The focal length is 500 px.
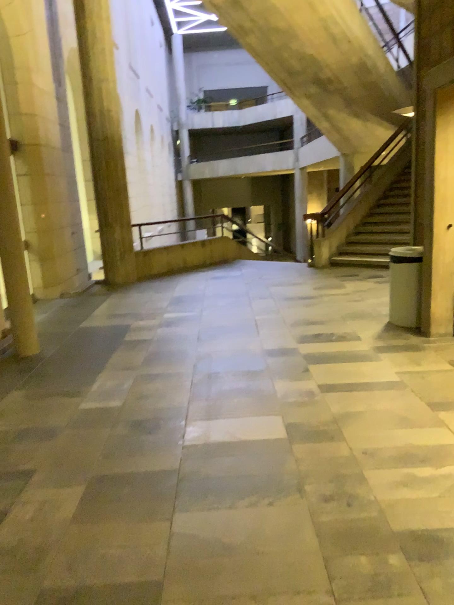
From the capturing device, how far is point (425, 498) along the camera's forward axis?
2.22 metres

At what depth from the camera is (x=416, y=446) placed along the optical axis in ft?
8.73

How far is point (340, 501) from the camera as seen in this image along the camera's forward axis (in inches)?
88.0

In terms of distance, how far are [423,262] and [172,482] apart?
317cm

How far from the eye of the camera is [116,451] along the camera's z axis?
9.16 feet

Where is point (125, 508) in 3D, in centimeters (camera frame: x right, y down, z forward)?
(-46, 96, 228)

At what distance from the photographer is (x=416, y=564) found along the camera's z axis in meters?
1.85

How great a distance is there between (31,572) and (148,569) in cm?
45

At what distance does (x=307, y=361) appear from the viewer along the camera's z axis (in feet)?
13.2

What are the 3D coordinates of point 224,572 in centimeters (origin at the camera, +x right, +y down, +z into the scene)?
(-1, 102, 187)

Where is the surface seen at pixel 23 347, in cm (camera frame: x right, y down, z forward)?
(-184, 47, 457)

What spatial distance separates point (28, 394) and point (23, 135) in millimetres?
2615

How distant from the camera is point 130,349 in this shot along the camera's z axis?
4.56m

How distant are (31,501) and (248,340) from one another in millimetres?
2587

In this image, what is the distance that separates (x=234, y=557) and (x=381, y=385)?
191 cm

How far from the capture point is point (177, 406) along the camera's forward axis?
333 centimetres

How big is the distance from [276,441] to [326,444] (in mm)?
272

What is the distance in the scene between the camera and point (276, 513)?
7.18 feet
